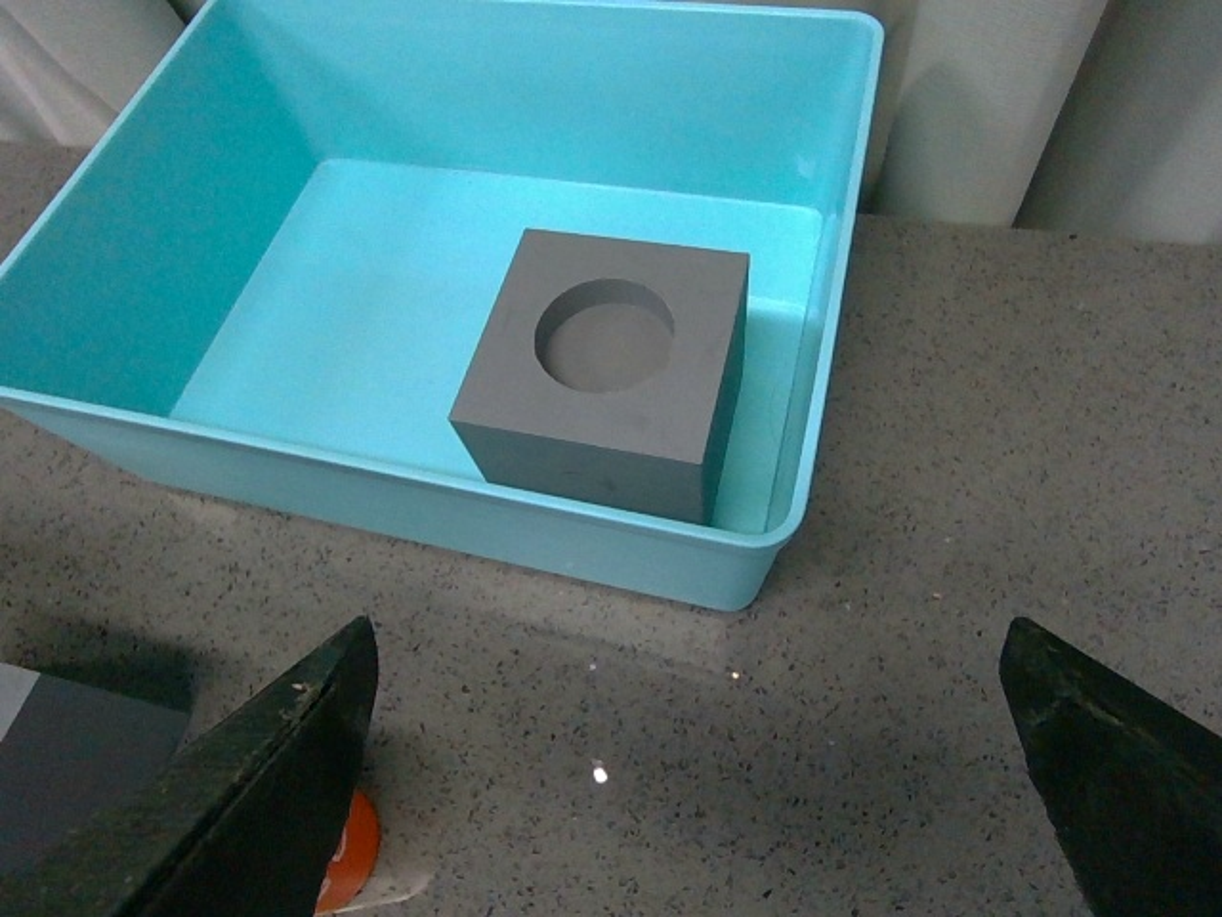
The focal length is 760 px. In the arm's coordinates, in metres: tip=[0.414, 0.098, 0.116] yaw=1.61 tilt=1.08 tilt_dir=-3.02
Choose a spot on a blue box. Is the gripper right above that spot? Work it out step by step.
Blue box: pixel (573, 539)
Where the gripper would land: (710, 825)
Error right in the image ≈ -0.039 m
Error up in the image ≈ 0.080 m
Image right, in the arm's axes = (cos(yaw), sin(yaw)) = (cos(1.61), sin(1.61)) = (-0.039, 0.999)
Image up, in the arm's axes = (-sin(yaw), cos(yaw)) = (-0.999, -0.039)
Move = error right × image right + error up × image up = -0.039 × (-0.039, 0.999) + 0.080 × (-0.999, -0.039) = (-0.078, -0.042) m
New position = tip + move = (0.414, 0.098) + (-0.078, -0.042) = (0.336, 0.056) m
Distance to move = √((-0.078)² + (-0.042)²) = 0.089 m
Lined up (within 0.02 m)? 0.089 ≥ 0.02, so no
